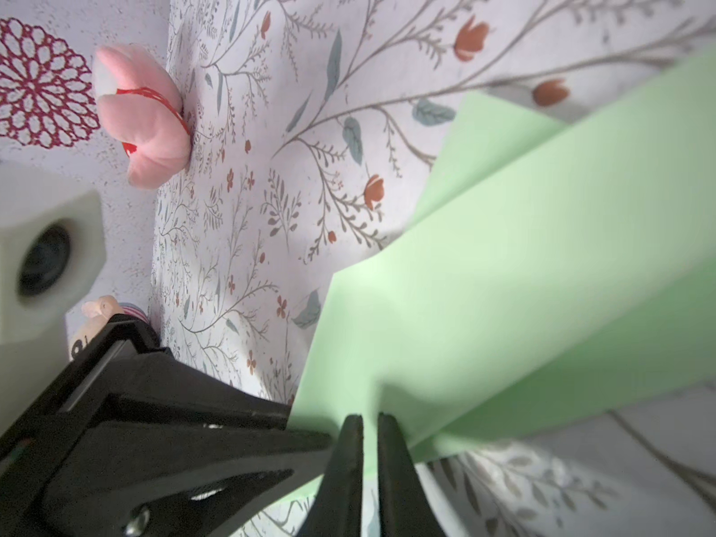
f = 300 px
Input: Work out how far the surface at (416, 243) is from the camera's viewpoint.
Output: 90 mm
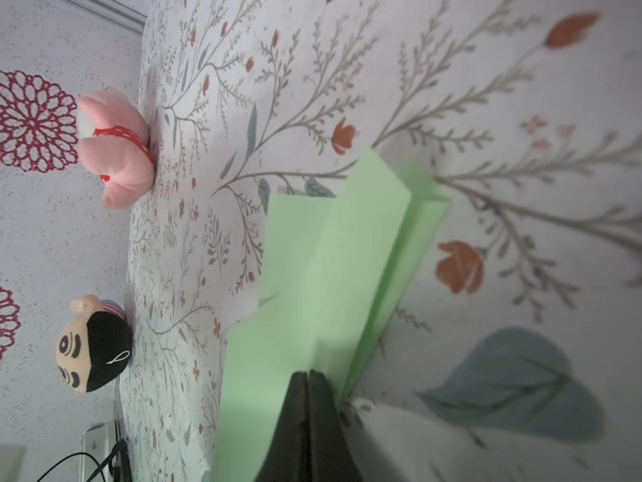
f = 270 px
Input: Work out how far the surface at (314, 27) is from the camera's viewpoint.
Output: 108 mm
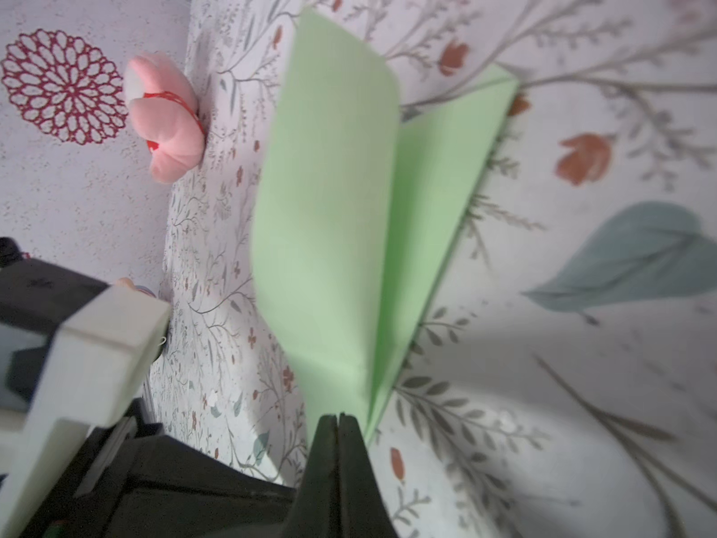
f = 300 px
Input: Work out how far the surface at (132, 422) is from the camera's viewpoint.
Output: 147 mm
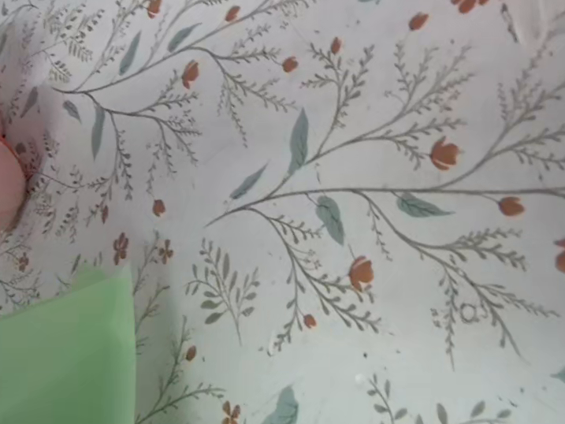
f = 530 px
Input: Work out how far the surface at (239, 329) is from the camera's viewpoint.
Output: 246 mm
